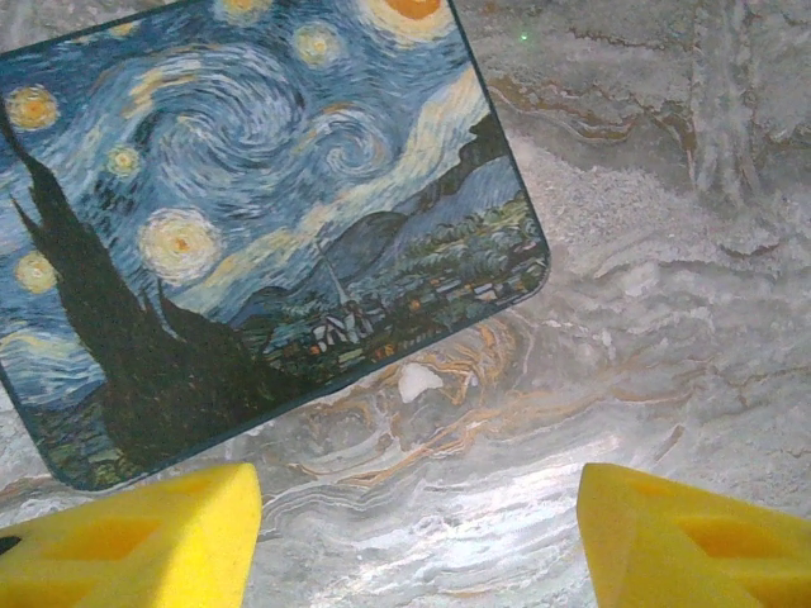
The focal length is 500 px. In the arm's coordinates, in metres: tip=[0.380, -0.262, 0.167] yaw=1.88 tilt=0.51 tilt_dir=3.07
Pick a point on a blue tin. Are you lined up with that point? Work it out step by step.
Blue tin: pixel (252, 214)
Going straight down, the gripper lands at: (355, 386)
Offset right in the picture ≈ -0.038 m
Offset up in the picture ≈ 0.065 m
Picture right, in the arm's axes = (cos(yaw), sin(yaw)) = (cos(1.88), sin(1.88)) = (-0.304, 0.953)
Picture up, in the arm's axes = (-sin(yaw), cos(yaw)) = (-0.953, -0.304)
Move = offset right × picture right + offset up × picture up = -0.038 × (-0.304, 0.953) + 0.065 × (-0.953, -0.304) = (-0.050, -0.056) m
New position = tip + move = (0.380, -0.262) + (-0.050, -0.056) = (0.330, -0.318) m
Length of the move = √((-0.050)² + (-0.056)²) = 0.075 m
Lined up (within 0.02 m)? 0.075 ≥ 0.02, so no
